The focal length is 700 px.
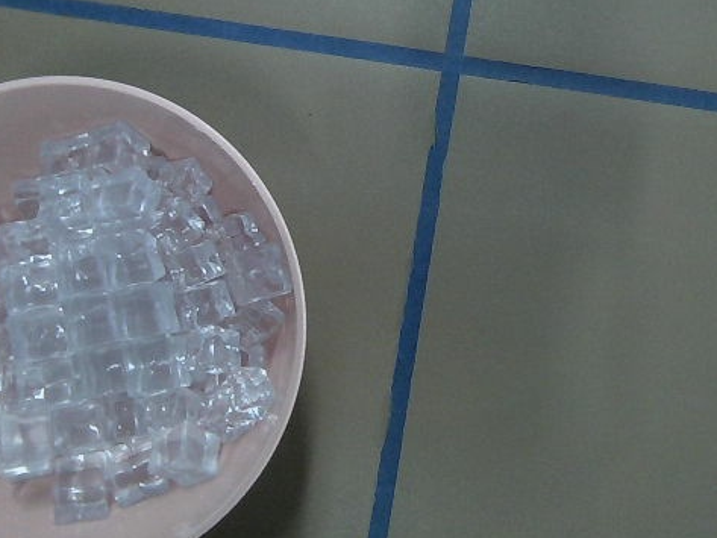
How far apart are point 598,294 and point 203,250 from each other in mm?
202

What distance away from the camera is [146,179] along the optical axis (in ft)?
1.050

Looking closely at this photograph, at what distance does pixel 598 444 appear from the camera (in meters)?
0.363

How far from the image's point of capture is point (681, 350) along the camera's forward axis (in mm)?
361

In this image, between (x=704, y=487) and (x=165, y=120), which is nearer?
(x=165, y=120)

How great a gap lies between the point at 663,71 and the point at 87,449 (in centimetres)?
34.4

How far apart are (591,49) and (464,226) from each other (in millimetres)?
118

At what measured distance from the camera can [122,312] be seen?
1.062 ft

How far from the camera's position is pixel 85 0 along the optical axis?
0.388 m

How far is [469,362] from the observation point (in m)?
0.369

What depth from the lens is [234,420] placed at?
327mm

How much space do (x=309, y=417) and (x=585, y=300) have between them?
15.8cm

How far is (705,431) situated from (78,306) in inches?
12.49

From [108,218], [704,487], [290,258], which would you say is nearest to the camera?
[290,258]

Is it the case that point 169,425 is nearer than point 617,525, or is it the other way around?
point 169,425

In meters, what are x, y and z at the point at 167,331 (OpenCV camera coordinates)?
(-0.087, 0.028, 0.325)

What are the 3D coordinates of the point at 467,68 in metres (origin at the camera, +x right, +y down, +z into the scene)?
(0.059, -0.108, 0.372)

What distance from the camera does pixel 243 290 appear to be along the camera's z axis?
12.91 inches

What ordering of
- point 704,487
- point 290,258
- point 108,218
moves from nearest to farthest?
point 290,258, point 108,218, point 704,487

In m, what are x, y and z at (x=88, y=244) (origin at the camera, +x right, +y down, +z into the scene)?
(-0.122, -0.011, 0.325)

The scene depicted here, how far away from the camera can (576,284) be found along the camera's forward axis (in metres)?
0.366

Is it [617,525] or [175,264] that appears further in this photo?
[617,525]

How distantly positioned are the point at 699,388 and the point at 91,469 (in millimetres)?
303
